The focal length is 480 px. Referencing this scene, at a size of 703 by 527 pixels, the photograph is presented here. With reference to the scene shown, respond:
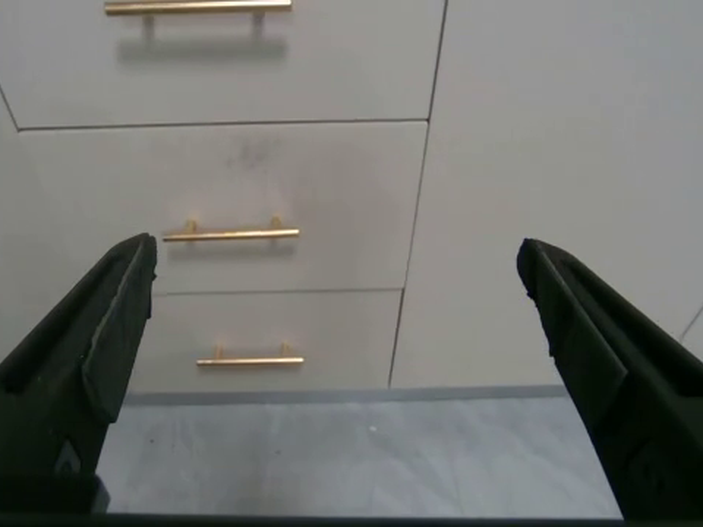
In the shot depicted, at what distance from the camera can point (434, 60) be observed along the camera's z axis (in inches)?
16.80

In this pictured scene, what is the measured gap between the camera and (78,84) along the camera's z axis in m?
0.41

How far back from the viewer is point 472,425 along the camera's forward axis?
78.8cm

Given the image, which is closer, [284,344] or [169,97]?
[169,97]

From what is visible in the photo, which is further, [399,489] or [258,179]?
[399,489]

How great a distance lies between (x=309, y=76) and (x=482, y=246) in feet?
0.94

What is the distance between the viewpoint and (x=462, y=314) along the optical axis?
66.2 cm

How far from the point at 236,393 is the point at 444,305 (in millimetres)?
372

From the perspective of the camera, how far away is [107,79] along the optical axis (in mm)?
412

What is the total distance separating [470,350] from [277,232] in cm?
36.1

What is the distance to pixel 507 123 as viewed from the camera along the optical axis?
474 mm

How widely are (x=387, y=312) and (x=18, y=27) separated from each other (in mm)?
502

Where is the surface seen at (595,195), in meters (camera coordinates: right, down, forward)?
(0.259, -0.073, 0.541)

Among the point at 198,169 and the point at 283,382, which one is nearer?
the point at 198,169

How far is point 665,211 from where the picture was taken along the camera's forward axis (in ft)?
1.85

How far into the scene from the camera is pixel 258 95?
1.424ft

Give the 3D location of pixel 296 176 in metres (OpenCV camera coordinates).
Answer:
(-0.057, -0.090, 0.494)

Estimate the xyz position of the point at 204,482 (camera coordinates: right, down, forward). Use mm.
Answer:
(-222, 330, 707)

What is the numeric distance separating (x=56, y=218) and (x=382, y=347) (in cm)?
45.6

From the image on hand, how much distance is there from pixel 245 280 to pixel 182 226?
0.352 ft

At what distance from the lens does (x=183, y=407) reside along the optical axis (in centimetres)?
78.7
